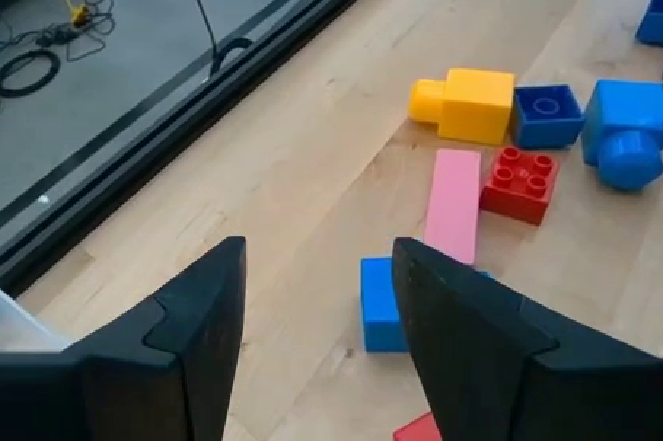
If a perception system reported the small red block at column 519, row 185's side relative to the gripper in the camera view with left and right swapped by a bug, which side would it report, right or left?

left

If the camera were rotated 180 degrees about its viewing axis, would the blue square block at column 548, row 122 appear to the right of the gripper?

no

